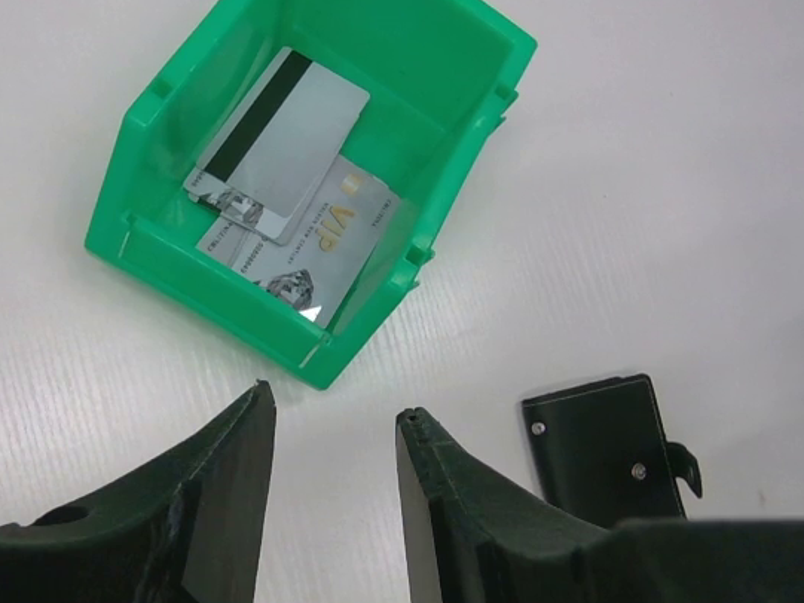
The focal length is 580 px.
how far forward along the tool axis is the small black folding card holder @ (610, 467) relative to the finger tips
A) 139 millimeters
B) 35 millimeters
C) 18 millimeters
D) 70 millimeters
D) 70 millimeters
How far across, left or right, is the small black folding card holder from the jaws?
A) left 143 millimeters
B) right 143 millimeters
B) right 143 millimeters
